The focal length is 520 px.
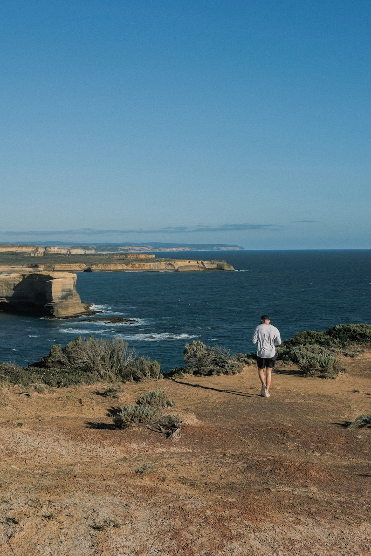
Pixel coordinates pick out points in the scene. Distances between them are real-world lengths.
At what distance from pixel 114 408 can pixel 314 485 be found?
595 centimetres

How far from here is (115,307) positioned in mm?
57758

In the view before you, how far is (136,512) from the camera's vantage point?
6.32m

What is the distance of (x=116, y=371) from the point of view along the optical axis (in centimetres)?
1663

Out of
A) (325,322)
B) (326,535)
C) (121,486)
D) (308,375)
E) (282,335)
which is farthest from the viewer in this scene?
(325,322)

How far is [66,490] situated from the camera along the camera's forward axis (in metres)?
6.80

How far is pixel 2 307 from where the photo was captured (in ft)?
181

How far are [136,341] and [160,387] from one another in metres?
20.5

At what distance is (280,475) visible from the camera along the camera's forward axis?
786 cm

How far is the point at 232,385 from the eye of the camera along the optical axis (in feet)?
50.5

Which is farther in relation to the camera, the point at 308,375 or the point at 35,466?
the point at 308,375

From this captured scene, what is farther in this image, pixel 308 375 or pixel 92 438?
pixel 308 375

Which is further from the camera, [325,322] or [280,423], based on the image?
[325,322]

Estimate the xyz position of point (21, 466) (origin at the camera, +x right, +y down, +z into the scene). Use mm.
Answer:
(-2532, 2914, 8096)

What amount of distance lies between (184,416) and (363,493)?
4.47 metres

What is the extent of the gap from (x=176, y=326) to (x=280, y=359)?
23726 millimetres

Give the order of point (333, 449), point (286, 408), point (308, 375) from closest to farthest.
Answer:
point (333, 449), point (286, 408), point (308, 375)

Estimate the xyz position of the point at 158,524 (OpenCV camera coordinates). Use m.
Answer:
(-0.32, 2.88, 6.08)

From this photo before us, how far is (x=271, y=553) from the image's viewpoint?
558 cm

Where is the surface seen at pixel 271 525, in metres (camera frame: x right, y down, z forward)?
(1.01, 2.92, 6.08)

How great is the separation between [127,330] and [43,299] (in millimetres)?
15449

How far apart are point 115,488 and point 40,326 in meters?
39.6

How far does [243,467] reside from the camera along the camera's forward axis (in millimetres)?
8237
